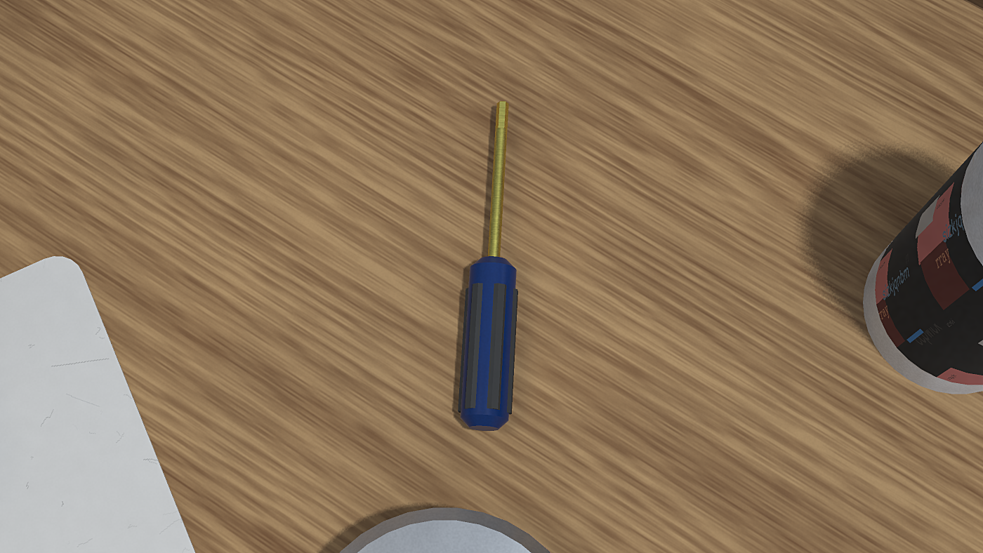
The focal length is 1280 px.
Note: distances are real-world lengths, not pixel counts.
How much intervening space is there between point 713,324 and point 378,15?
160 millimetres

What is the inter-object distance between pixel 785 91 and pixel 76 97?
0.25 metres

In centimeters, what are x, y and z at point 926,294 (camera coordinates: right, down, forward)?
(12.3, 0.5, 36.1)

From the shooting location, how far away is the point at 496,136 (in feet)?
1.41

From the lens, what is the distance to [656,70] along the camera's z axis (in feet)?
1.46

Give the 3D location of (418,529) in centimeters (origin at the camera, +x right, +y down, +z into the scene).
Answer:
(-2.1, 7.3, 36.7)

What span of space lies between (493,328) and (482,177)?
60 millimetres

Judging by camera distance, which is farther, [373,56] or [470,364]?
[373,56]

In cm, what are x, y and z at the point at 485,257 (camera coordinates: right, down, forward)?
(-0.2, -0.6, 41.3)

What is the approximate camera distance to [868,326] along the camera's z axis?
41.6 centimetres

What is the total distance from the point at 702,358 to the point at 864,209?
0.08 m

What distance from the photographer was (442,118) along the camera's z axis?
1.447ft

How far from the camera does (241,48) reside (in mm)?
450

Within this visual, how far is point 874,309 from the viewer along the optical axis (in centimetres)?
40.7

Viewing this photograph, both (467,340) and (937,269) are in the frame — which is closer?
(937,269)

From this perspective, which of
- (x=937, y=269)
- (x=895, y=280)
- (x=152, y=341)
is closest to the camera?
(x=937, y=269)

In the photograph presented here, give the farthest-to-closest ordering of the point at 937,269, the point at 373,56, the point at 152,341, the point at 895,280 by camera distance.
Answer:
the point at 373,56, the point at 152,341, the point at 895,280, the point at 937,269

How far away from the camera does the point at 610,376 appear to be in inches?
16.31

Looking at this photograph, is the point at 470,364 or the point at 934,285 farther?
the point at 470,364

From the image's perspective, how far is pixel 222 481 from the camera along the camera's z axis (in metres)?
0.41

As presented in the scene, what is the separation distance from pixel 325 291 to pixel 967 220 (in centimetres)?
20.3

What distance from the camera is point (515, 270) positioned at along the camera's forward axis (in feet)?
1.36
